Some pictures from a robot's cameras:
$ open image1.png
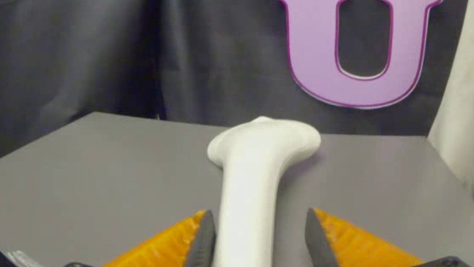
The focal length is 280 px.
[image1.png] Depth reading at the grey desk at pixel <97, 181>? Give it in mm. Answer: 249 millimeters
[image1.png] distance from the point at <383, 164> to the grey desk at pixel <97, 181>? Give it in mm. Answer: 284 millimeters
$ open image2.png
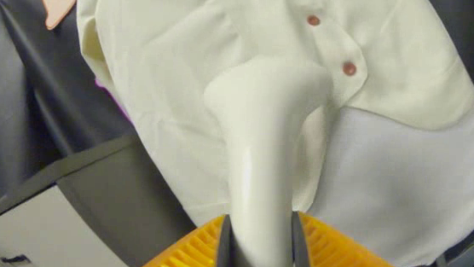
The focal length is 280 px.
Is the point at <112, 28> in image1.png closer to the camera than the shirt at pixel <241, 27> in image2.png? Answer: no
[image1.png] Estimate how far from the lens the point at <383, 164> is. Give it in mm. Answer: 252 millimeters
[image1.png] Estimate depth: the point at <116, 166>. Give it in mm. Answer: 278 millimeters
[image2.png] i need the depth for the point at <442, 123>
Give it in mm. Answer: 254 millimeters
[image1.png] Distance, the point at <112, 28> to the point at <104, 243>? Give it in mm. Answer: 416 millimeters
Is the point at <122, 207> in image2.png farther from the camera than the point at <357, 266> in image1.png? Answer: yes
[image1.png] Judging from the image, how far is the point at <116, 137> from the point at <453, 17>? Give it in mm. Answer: 623 millimeters
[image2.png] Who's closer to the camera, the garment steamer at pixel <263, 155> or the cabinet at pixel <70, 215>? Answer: the garment steamer
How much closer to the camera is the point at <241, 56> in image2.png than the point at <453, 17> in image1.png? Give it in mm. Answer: 69 millimeters
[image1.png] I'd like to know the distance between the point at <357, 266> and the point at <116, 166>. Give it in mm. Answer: 255 millimeters
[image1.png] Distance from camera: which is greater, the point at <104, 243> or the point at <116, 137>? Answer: the point at <116, 137>
